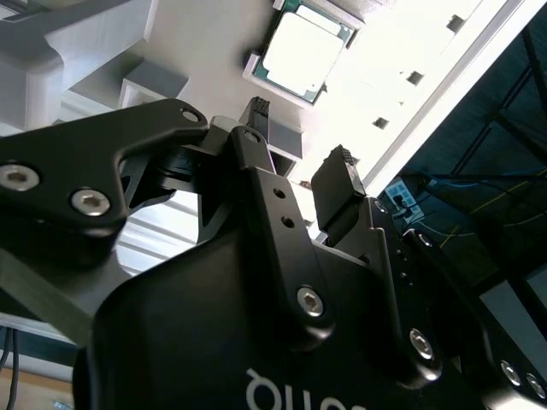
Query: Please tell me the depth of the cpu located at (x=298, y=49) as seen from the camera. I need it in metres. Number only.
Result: 0.215
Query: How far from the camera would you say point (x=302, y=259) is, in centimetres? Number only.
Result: 7.9
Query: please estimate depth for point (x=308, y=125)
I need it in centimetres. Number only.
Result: 26.8
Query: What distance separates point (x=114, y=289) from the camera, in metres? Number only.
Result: 0.069
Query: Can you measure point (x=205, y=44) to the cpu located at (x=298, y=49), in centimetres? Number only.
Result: 6.5
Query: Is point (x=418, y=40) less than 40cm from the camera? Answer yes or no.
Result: Yes.
